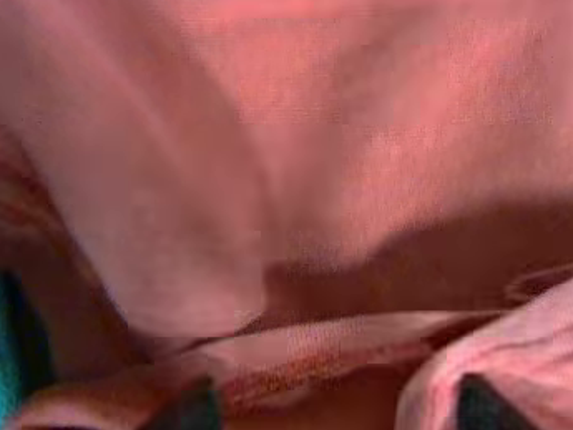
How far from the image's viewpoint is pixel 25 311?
4.80 inches

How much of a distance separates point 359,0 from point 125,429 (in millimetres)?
97

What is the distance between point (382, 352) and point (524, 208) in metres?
0.042

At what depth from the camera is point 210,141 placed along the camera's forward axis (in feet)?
0.372

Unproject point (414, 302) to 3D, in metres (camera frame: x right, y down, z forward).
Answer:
(0.027, 0.018, 0.111)

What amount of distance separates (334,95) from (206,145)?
28mm

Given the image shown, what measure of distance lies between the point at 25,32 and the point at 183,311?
0.062 meters

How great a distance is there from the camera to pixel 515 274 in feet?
0.354

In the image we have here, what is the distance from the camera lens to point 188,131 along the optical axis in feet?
0.370

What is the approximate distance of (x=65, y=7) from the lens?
0.359 ft

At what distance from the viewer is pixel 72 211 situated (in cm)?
11.1

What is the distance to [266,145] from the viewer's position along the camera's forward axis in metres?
0.113

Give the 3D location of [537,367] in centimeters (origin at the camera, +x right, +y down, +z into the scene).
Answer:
(5.2, 3.2, 10.8)

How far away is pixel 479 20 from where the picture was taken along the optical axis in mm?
106

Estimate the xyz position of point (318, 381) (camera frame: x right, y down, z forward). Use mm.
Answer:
(7, 35, 113)

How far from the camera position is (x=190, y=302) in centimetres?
11.2

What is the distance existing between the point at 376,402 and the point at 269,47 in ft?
0.253

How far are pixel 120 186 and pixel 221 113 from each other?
0.082 feet
